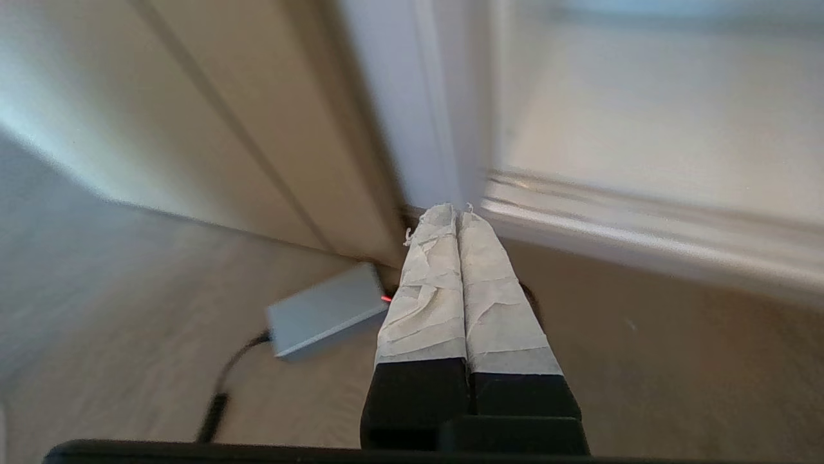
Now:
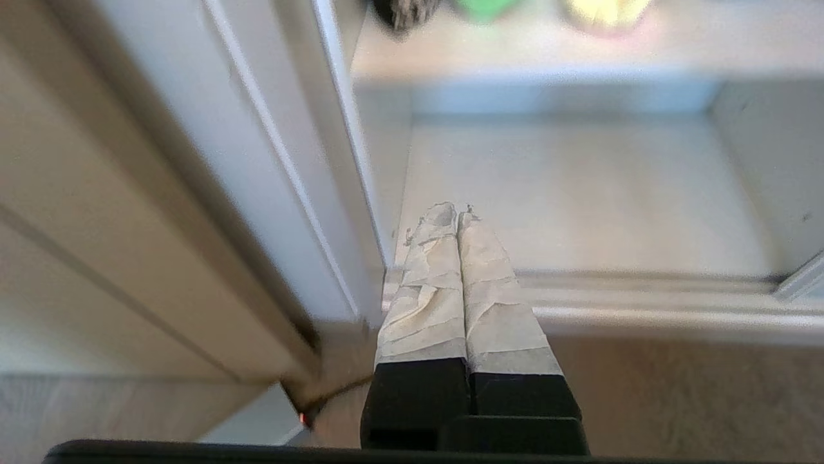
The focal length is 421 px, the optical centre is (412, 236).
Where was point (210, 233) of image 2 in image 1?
[331, 70]
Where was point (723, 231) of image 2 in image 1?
out of view
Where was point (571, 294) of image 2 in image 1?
[710, 234]
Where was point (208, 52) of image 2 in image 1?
out of view
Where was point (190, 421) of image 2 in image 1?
[285, 280]
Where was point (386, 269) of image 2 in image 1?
[496, 171]
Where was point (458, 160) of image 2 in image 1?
[600, 64]
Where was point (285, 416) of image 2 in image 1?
[370, 294]
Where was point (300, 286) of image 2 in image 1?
[406, 166]
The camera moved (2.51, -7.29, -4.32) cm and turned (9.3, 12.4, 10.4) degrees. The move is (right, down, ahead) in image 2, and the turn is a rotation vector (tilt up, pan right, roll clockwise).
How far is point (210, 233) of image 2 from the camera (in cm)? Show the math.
Same point in image 1: (331, 70)
Lens distortion: small
Without the rotation = (331, 70) rotated by (-9.3, -12.4, -10.4) degrees = (213, 161)
Disparity in y = 161 - 233 = -72 px
Pixels from centre = 161 - 236 = -75 px
Depth = (focal length * move down - pixels from centre * move ahead) / disparity = (421 * (-7.29) - (-75) * (-4.32)) / (-72) = (-3069.09 - 324) / (-72) = -3393.09 / (-72) = 47.1 cm
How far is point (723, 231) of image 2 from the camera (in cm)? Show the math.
Same point in image 1: out of view, so can't triangulate
Depth by eye: about 86.8 cm
